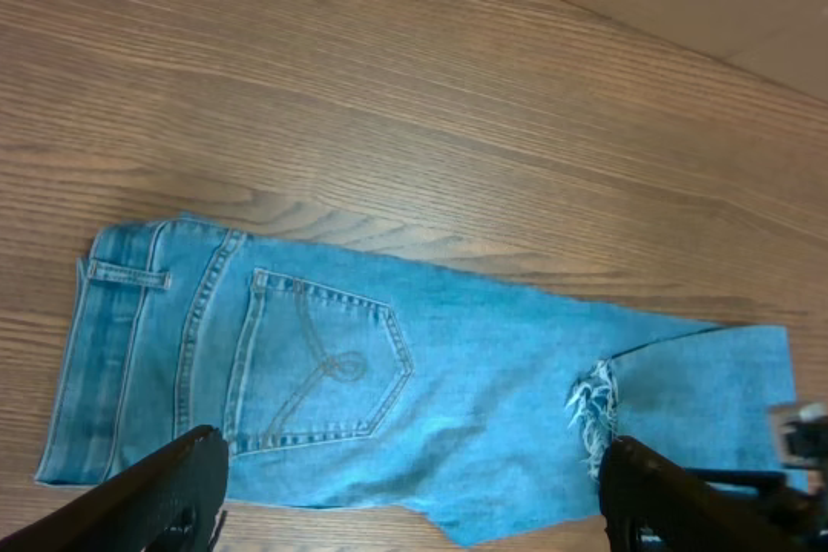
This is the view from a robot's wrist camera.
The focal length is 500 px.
* **L/R offset from the jaws to the back pocket:** left 8.1 centimetres
* **Euclidean distance to the denim from fingertips:** 35.5 centimetres
* **the frayed rip side relative to gripper (left/right):** right
* **gripper advance needed to reach the frayed rip:** 32.5 centimetres
* **TCP approach distance the back pocket:** 27.3 centimetres
